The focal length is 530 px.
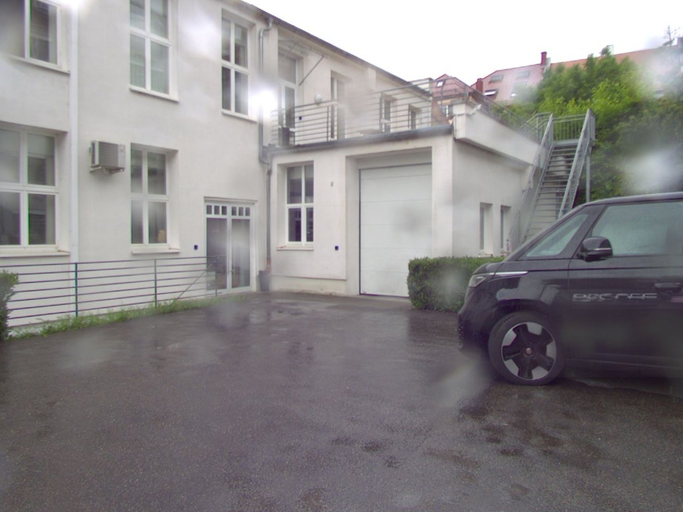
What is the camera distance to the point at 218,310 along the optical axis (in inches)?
408

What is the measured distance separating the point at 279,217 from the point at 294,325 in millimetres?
3044

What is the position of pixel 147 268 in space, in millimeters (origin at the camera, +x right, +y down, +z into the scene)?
(-4488, 287, 11985)

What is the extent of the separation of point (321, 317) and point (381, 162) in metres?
4.33

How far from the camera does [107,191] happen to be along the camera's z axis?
11091 mm

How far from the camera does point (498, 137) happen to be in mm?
14108

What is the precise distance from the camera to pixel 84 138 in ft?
34.9

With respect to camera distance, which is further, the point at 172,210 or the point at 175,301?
the point at 172,210

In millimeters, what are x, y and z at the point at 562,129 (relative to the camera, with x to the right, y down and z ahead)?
(8597, -4822, 20906)

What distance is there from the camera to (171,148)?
492 inches

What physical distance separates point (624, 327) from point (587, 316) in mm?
322

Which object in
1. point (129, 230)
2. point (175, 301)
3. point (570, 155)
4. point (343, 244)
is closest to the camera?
point (175, 301)

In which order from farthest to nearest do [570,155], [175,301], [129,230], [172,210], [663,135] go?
[570,155]
[663,135]
[172,210]
[129,230]
[175,301]

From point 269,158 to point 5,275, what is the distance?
27.3ft

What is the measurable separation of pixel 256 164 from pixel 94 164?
5.30m

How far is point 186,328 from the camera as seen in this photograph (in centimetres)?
1313

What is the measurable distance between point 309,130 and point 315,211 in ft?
7.50

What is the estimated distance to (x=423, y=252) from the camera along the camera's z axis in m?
13.4

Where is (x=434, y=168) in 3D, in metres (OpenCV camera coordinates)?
(2.17, -2.01, 12.40)

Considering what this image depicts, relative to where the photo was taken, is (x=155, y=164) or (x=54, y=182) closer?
(x=54, y=182)

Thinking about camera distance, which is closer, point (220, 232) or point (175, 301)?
point (175, 301)

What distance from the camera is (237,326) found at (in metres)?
14.6

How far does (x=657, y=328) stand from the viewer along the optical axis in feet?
16.0
